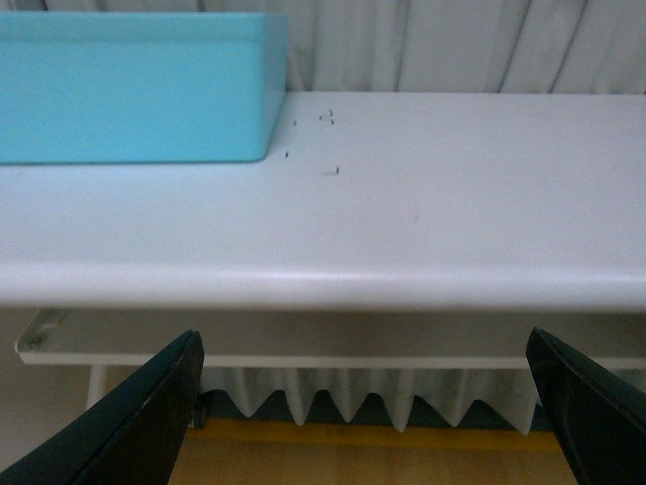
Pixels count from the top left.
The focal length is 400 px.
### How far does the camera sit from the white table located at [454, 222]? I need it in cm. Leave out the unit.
29.7

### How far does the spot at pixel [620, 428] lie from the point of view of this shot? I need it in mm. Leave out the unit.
72

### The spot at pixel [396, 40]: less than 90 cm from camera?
Yes

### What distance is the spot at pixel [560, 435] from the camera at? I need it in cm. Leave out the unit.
8.7

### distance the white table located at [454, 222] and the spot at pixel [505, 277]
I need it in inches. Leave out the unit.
2.5

